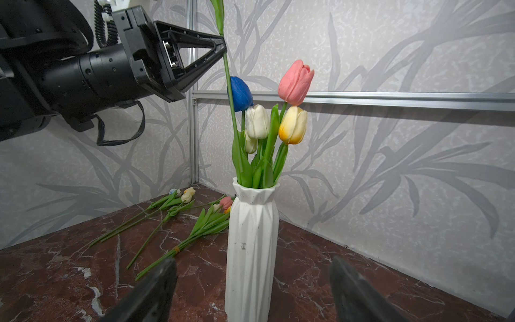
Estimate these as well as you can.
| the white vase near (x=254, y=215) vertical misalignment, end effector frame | 0.10 m down |
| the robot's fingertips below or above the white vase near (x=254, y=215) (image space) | below |
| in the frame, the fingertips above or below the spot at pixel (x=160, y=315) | above |
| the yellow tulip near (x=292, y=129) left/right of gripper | right |
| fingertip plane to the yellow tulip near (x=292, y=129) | 0.16 m |
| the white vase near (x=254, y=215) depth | 0.26 m |
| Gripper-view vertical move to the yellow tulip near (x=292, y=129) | up |
